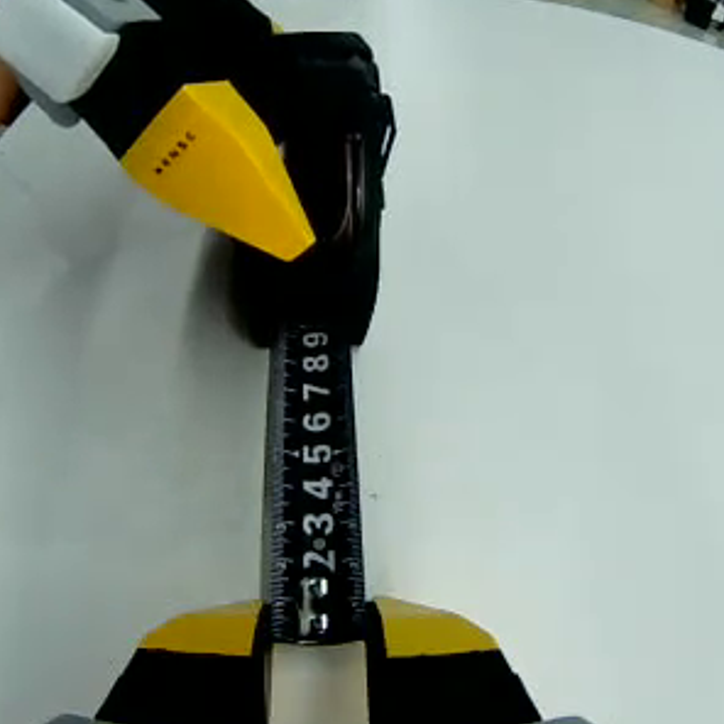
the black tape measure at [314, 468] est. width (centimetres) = 2.3
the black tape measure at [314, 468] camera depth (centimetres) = 12.9
